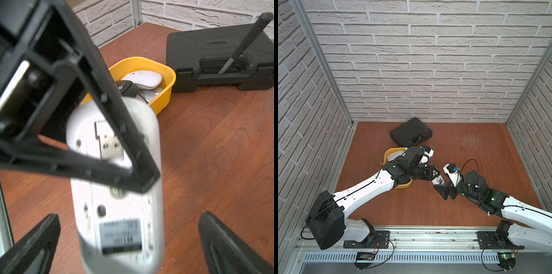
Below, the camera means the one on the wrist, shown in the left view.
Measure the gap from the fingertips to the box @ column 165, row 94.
26.6 centimetres in a straight line.

